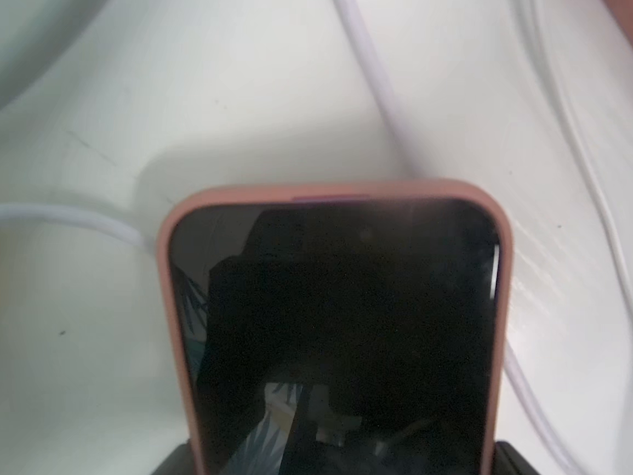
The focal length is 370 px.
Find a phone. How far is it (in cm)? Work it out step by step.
Pixel: (336, 292)
Opposite edges: (179, 379), (499, 379)
Apparent size = 499 - 179 = 320 px
Physical size ~ 7.0 cm
Depth = focal length * physical size / apparent size = 370 * 7.0 / 320 = 8.1 cm
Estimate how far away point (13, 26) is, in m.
0.080
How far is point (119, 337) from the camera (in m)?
0.098
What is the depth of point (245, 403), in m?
0.082
